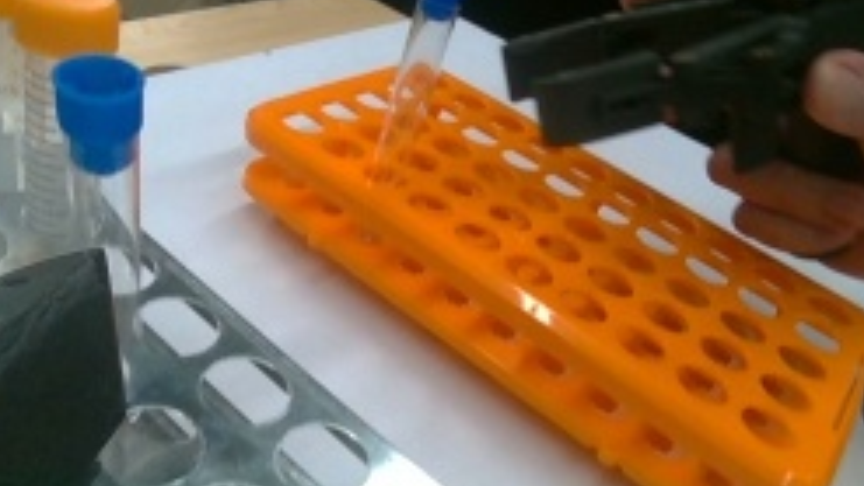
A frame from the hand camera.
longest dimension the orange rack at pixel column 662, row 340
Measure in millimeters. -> Estimated 239 millimeters.
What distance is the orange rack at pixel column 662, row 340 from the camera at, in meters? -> Roughly 0.252 meters from the viewpoint.
